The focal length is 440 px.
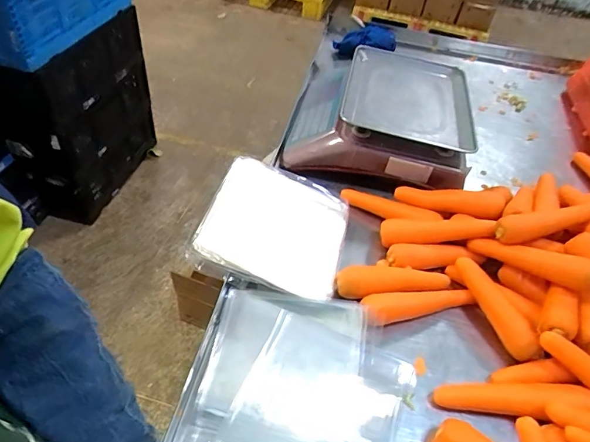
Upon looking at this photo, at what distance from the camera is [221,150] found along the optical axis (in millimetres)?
2239

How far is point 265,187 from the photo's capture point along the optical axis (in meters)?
0.75

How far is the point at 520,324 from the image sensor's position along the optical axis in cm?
60.9

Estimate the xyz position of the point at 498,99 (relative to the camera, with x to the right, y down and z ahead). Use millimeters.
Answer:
(541, -323, 1170)

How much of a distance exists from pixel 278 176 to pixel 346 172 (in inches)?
5.49

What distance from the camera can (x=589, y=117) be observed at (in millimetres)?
1115

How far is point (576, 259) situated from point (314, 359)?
386 mm

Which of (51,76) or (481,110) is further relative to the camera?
(51,76)

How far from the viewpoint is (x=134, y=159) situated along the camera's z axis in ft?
6.61

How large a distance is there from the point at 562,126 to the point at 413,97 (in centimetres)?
49.0

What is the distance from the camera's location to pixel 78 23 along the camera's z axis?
1558 mm

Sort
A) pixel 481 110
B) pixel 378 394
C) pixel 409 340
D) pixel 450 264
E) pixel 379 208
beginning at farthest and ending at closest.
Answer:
pixel 481 110, pixel 379 208, pixel 450 264, pixel 409 340, pixel 378 394

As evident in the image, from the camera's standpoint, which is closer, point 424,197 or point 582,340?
point 582,340

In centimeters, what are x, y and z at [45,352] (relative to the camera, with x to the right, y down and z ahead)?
(-18.7, 9.9, 33.1)

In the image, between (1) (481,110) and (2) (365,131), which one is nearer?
(2) (365,131)

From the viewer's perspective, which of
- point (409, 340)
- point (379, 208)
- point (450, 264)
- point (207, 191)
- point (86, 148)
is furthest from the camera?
point (207, 191)

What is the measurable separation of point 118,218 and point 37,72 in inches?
26.25

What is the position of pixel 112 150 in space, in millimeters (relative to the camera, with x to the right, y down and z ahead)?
(-769, -298, 1861)

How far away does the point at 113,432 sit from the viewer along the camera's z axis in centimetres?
33.2

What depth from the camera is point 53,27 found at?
4.846ft

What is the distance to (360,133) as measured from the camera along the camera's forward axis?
0.78 m

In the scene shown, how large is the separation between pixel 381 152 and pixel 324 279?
25.0cm

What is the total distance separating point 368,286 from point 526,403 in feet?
0.78
